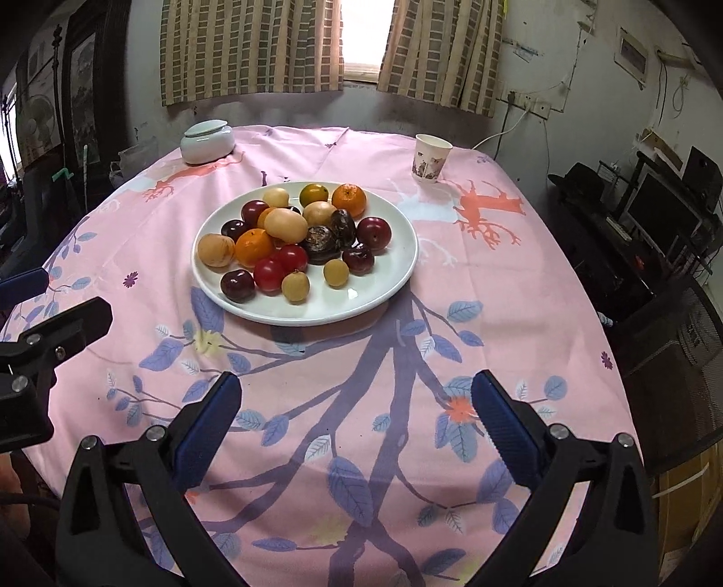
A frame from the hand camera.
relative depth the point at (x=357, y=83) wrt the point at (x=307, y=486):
769 millimeters
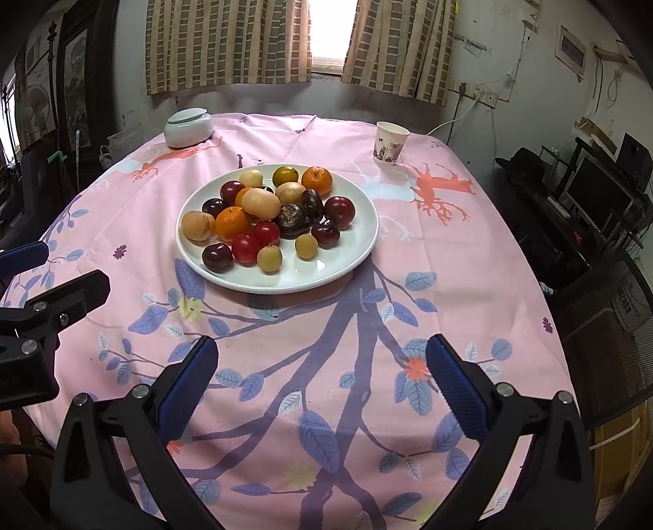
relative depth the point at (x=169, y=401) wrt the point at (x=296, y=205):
-250 millimeters
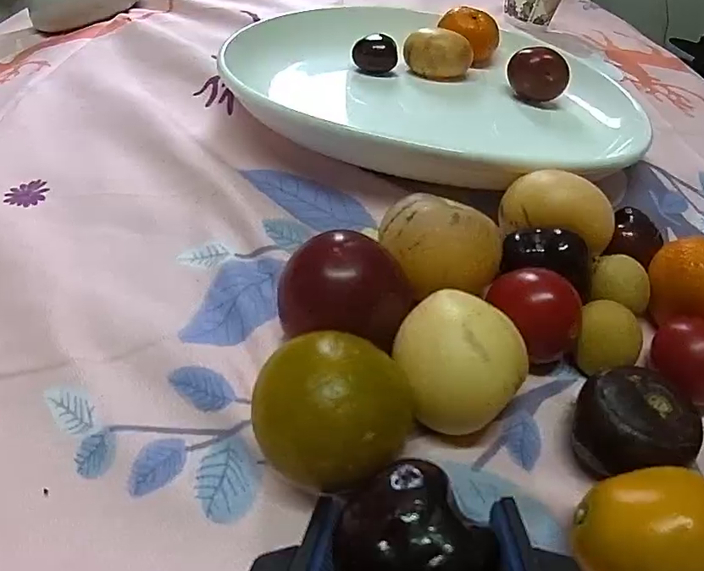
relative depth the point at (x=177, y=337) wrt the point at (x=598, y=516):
60 millimeters
